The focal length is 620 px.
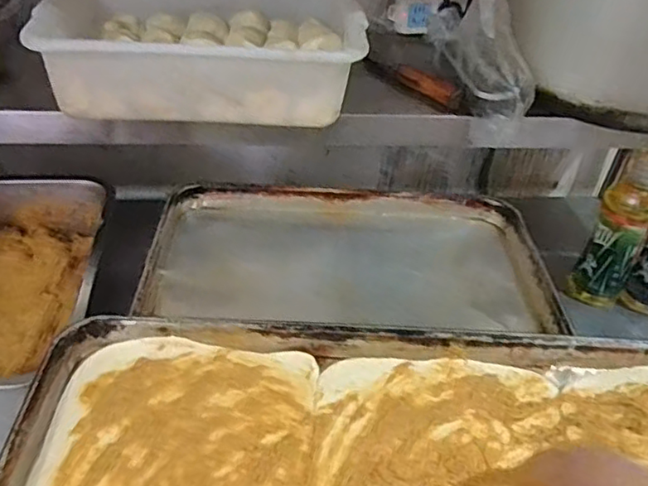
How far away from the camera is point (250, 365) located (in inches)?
20.00

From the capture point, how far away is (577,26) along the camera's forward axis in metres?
0.721

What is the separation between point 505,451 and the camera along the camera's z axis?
0.465 meters

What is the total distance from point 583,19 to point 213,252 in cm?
49.7

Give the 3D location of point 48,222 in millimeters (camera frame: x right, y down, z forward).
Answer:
(-383, -29, 836)

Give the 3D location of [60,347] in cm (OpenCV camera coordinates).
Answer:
(-20.9, 8.2, 48.0)

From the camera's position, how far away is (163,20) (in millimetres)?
776

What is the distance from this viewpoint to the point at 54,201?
32.94 inches

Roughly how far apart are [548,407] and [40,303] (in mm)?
606

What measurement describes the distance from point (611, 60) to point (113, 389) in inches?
25.74

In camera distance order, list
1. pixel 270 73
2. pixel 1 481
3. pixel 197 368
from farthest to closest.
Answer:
pixel 270 73
pixel 197 368
pixel 1 481

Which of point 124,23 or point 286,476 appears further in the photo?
point 124,23

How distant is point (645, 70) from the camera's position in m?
0.722

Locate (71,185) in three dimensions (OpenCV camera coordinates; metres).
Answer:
(-0.351, -0.081, 0.837)

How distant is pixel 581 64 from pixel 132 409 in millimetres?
644

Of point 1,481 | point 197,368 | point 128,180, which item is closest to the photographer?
point 1,481

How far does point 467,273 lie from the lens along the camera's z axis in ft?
2.211

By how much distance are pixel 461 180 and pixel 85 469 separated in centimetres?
86.5

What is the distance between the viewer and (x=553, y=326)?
1.958 feet

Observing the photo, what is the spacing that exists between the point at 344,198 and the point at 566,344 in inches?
12.12

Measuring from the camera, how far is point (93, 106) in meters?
0.633

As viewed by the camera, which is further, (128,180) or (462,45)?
(128,180)
